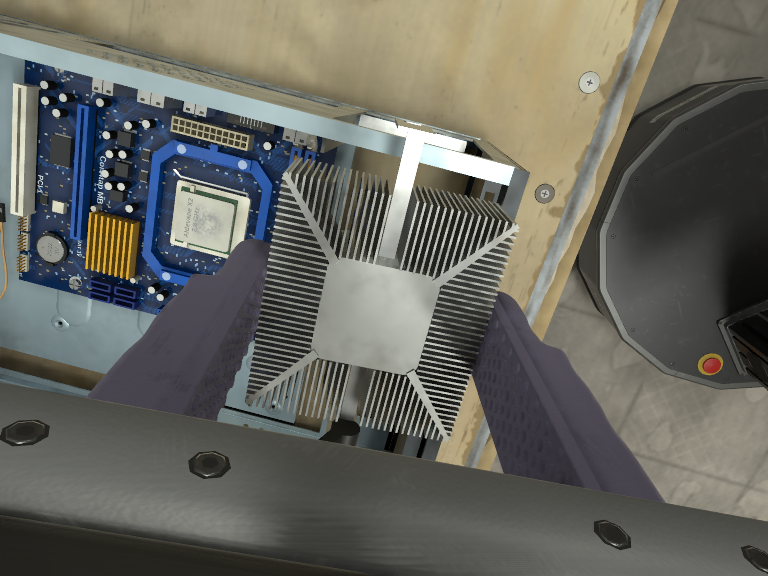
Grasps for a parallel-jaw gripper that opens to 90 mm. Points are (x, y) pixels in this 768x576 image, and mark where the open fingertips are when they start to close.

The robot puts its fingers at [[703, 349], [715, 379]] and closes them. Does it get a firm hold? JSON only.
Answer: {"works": true}

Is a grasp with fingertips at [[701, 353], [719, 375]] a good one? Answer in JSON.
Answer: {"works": true}

